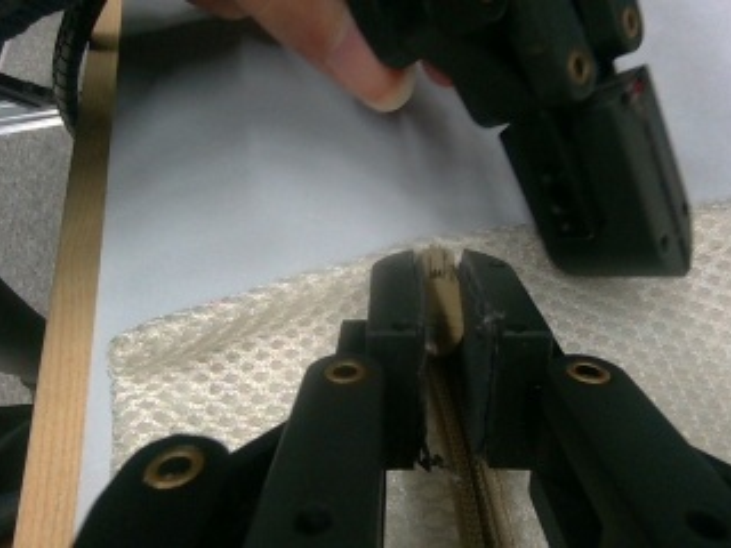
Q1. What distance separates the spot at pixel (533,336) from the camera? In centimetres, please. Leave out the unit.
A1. 6.9

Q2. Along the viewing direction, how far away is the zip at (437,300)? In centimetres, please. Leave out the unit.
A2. 9.8

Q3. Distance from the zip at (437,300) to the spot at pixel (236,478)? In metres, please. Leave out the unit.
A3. 0.053

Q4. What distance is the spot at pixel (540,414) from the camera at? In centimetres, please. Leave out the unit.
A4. 7.0

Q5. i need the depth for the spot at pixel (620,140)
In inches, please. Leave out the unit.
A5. 3.1

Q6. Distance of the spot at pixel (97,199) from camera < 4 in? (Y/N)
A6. N

